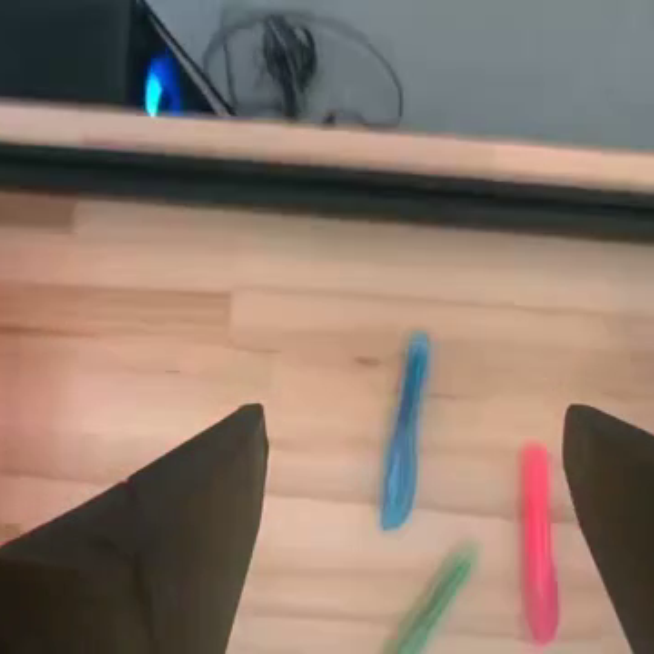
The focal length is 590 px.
Which direction, left or right, is a sideways-moving arm going if it passes over the pink marker located at (x=540, y=584) before the blue marker located at (x=398, y=489)?
Left

To slide the blue marker located at (x=398, y=489) until it touches the pink marker located at (x=540, y=584), which way, right or left, must the blue marker located at (x=398, y=489) be pushed as seen in the image?
Right

